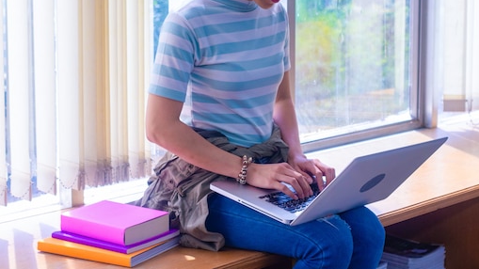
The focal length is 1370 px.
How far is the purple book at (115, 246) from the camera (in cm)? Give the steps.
Edge pixels: (51, 236), (179, 234)
Physical span ≈ 28.5 cm
Apparent span = √((179 − 51)² + (236 − 234)²) = 128 px
Depth = focal length × physical span / apparent span = 1370 × 28.5 / 128 = 305.0 cm
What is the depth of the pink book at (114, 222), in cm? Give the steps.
Edge pixels: (66, 212), (167, 231)
Physical span ≈ 23.0 cm
Apparent span = √((167 − 66)² + (231 − 212)²) = 103 px
Depth = focal length × physical span / apparent span = 1370 × 23.0 / 103 = 305.9 cm
